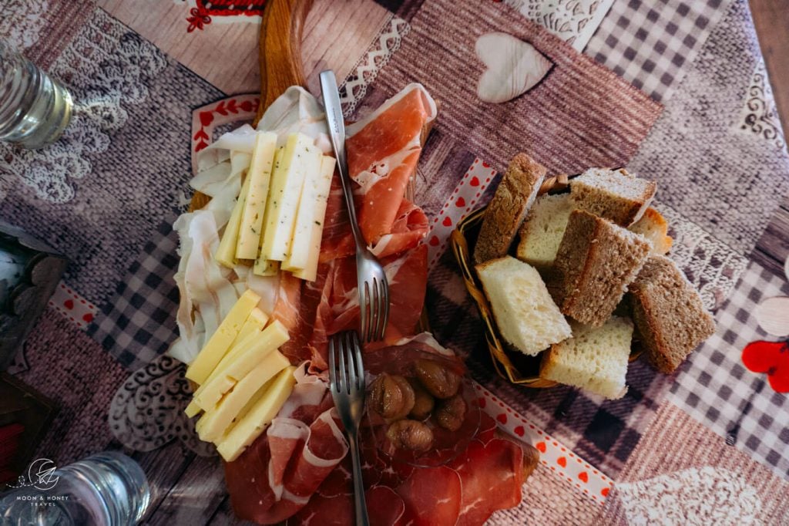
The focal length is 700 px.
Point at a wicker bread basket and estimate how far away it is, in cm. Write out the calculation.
Position in the image: (494, 338)
Opposite edges: (486, 207), (515, 382)
Span in pixels = √((515 - 486)² + (382 - 207)²) = 177 px
Actual span ≈ 12.6 cm
Depth = focal length × actual span / span in pixels = 700 × 12.6 / 177 = 49.8 cm
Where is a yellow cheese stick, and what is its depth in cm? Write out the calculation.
Position in the image: (284, 198)
Opposite edges: (271, 260), (298, 133)
Span in pixels = √((298 - 271)² + (260 - 133)²) = 130 px
Actual span ≈ 8.8 cm
Depth = focal length × actual span / span in pixels = 700 × 8.8 / 130 = 47.4 cm
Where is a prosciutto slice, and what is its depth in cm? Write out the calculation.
Position in the image: (288, 456)
Opposite edges: (247, 519), (329, 394)
Span in pixels = √((329 - 247)² + (519 - 394)²) = 149 px
Actual span ≈ 10.6 cm
Depth = focal length × actual span / span in pixels = 700 × 10.6 / 149 = 49.8 cm
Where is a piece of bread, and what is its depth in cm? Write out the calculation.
Position in the image: (667, 314)
Opposite edges: (654, 256), (679, 365)
Span in pixels = √((679 - 654)² + (365 - 256)²) = 112 px
Actual span ≈ 7.7 cm
Depth = focal length × actual span / span in pixels = 700 × 7.7 / 112 = 48.1 cm
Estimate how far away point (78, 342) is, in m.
0.543
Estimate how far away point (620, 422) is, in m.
0.535
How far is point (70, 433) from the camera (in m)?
0.540
